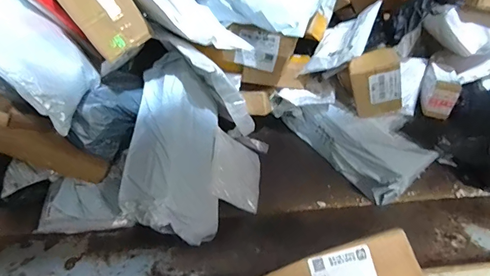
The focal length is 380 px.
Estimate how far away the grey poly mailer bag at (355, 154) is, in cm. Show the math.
Opposite edges: (281, 89), (400, 194)
True size ≈ 31.9 cm
Apparent size = √((400 − 281)² + (194 − 89)²) = 159 px
Depth = focal length × true size / apparent size = 380 × 31.9 / 159 = 76.2 cm
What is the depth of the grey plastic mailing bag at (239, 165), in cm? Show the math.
Opposite edges: (219, 128), (255, 213)
True size ≈ 17.8 cm
Apparent size = √((255 − 219)² + (213 − 128)²) = 92 px
Depth = focal length × true size / apparent size = 380 × 17.8 / 92 = 73.5 cm
